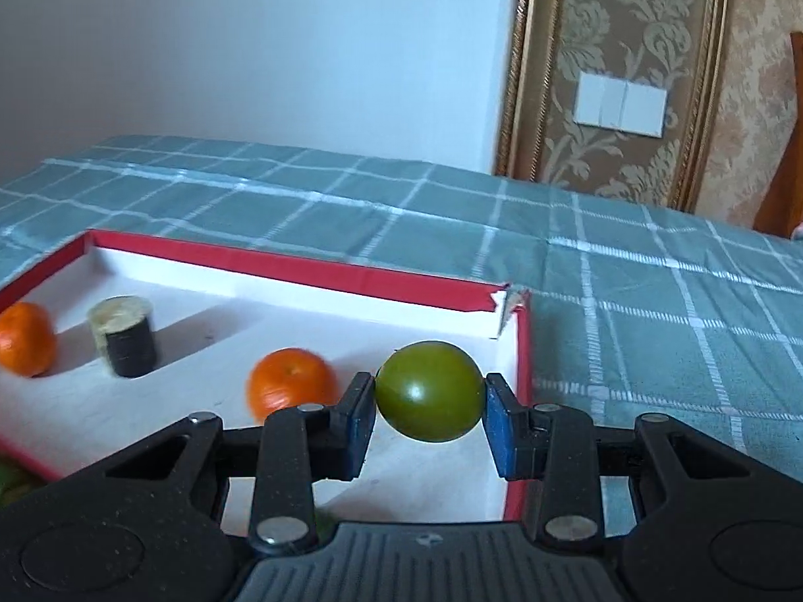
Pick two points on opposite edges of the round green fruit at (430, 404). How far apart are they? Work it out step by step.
Actual size ~ 2.8 cm
Opposite edges: (430, 340), (430, 442)
Size in pixels = 442 - 340 = 102 px
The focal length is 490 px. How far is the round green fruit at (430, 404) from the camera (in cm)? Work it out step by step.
Depth = focal length * actual size / size in pixels = 490 * 2.8 / 102 = 13.5 cm
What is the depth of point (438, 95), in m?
0.848
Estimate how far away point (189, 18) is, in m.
0.755
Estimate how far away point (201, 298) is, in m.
0.304
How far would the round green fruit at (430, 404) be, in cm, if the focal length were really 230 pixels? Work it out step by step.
Depth = focal length * actual size / size in pixels = 230 * 2.8 / 102 = 6.3 cm
